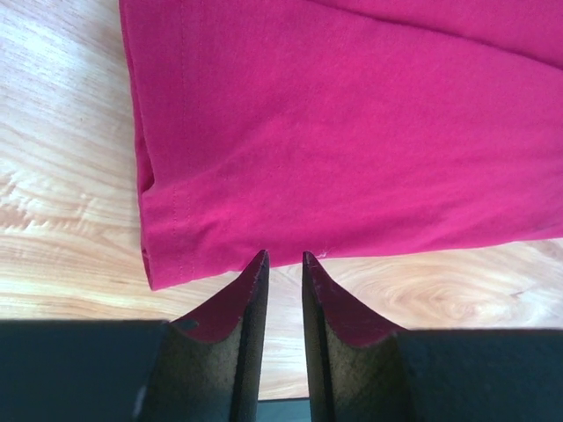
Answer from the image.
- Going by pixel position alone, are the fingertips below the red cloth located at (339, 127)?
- yes
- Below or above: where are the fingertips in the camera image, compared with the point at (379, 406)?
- above
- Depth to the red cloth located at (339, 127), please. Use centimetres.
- 17.2 cm
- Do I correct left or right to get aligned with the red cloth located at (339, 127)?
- right
